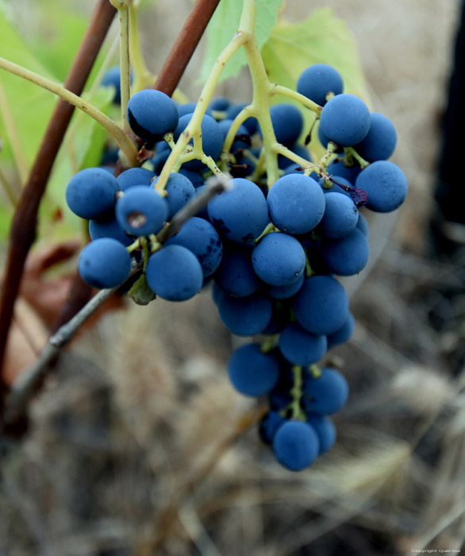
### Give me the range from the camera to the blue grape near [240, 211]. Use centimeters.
Close to 19.6 centimeters.

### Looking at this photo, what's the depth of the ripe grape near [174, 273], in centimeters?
It's roughly 18.4 centimeters from the lens.

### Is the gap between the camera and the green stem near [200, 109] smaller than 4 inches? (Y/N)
N

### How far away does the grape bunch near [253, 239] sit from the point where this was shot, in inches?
Close to 8.0 inches.

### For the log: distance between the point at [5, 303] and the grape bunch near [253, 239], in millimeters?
That's roughly 111 millimeters.

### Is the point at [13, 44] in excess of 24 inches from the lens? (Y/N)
N

